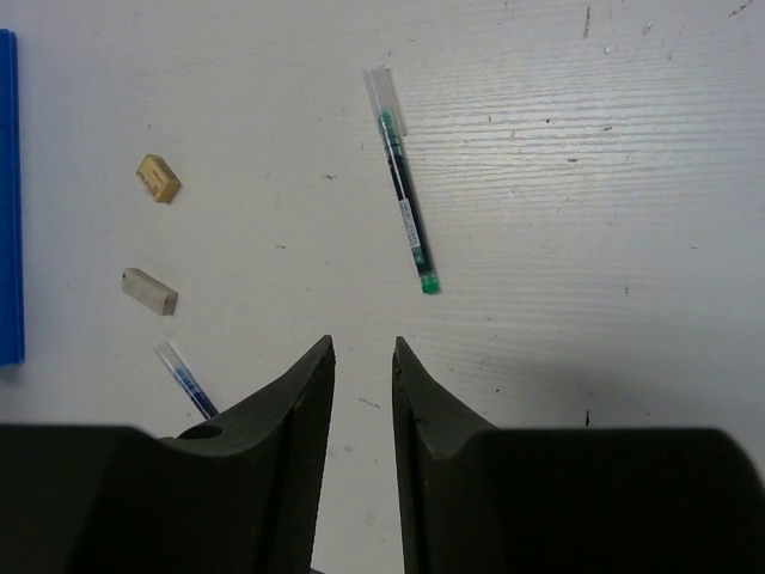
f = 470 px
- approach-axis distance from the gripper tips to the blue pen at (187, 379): 10.9 cm.
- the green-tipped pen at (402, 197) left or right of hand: Right.
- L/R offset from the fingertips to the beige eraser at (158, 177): 17.1 cm to the left.
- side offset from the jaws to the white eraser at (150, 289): 18.8 cm to the left.
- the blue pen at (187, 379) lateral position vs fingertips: 15.9 cm to the left.
